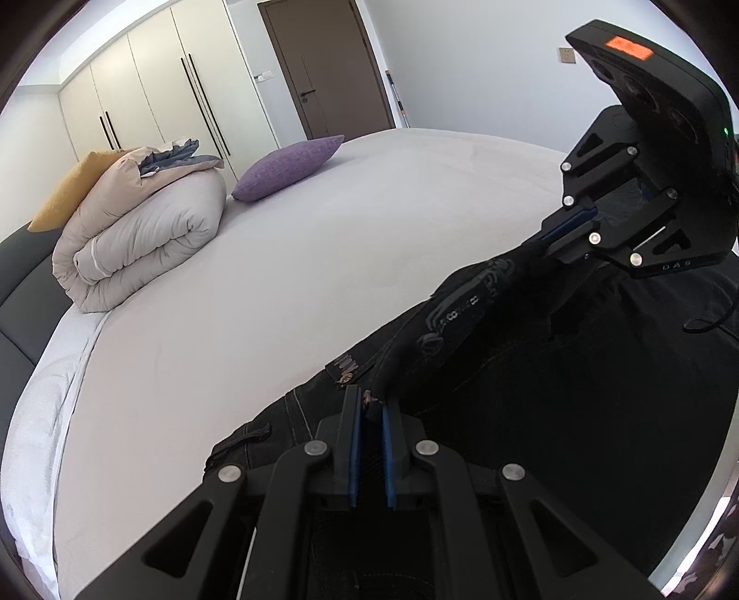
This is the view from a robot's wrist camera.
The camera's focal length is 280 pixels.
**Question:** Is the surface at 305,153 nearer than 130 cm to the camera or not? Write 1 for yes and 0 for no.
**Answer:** 1

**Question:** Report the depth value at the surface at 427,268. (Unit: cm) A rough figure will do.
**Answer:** 37 cm.

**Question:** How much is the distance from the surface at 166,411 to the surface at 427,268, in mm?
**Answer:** 420 mm.

